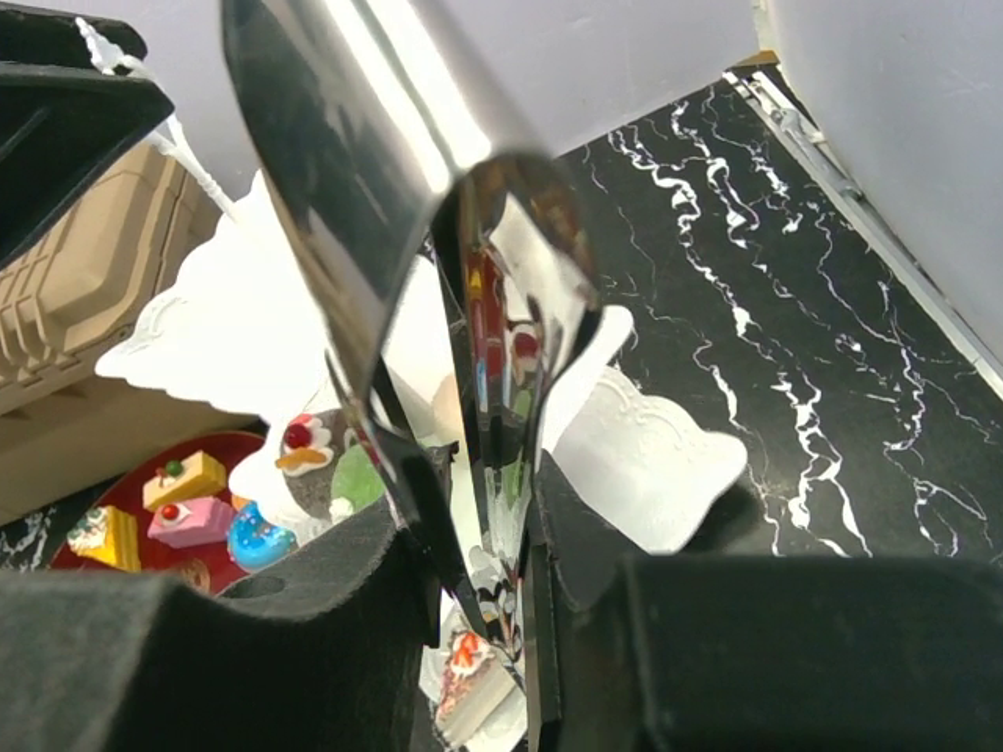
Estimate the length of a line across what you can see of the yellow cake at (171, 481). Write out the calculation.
Actual size ≈ 7.2 cm
Edges: (144, 489), (222, 468)
Apparent size = sqrt((222 - 144)^2 + (489 - 468)^2) = 81 px
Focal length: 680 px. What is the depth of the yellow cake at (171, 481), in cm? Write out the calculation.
Depth = focal length * actual size / apparent size = 680 * 7.2 / 81 = 60.4 cm
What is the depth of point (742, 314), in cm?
52.4
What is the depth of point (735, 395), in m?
0.486
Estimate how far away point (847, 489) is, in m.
0.421
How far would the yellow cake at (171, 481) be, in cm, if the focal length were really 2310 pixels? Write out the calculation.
Depth = focal length * actual size / apparent size = 2310 * 7.2 / 81 = 205.3 cm
